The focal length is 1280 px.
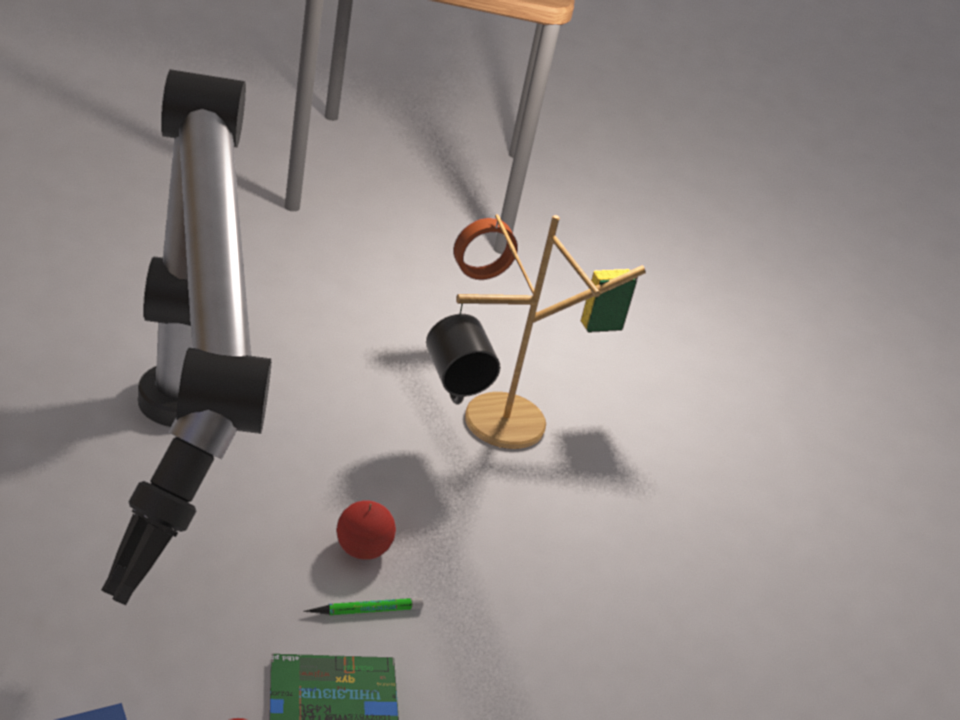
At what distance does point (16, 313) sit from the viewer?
6.214ft

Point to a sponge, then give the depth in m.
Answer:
(608, 303), 1.814 m

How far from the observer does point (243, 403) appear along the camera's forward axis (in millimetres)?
1403

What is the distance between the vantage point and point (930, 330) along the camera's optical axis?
7.668 ft

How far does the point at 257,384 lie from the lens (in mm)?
1405

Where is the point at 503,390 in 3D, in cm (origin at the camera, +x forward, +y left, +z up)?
(195.8, -3.6, -4.7)

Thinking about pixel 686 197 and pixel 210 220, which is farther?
pixel 686 197

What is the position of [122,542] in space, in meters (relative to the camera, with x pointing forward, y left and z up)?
(1.418, 0.397, -0.203)

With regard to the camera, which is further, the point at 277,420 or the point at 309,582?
the point at 277,420

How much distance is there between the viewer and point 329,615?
1.534 meters

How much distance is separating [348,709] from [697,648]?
457mm

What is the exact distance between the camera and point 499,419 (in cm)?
187.7

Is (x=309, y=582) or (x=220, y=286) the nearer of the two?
(x=220, y=286)

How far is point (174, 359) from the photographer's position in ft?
5.617

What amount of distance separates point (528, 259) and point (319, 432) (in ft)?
2.093

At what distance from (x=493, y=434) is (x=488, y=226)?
0.305 metres

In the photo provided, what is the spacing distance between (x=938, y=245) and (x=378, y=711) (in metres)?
1.710

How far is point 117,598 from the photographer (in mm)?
1374

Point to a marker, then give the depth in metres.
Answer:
(368, 606), 1.543 metres
